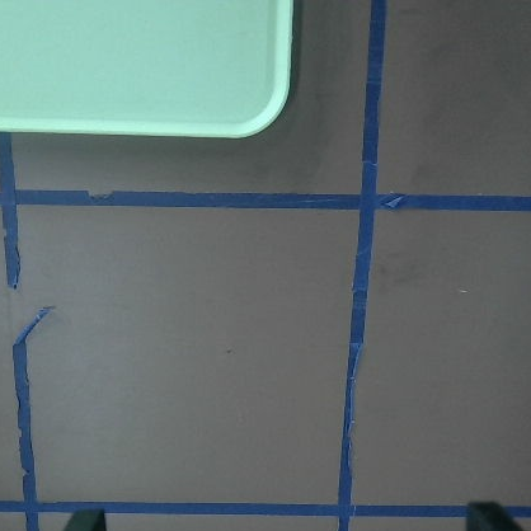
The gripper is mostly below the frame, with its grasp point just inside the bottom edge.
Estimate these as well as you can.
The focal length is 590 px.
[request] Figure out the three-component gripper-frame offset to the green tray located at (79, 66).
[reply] Left 11.6 centimetres / up 18.8 centimetres / forward 23.6 centimetres
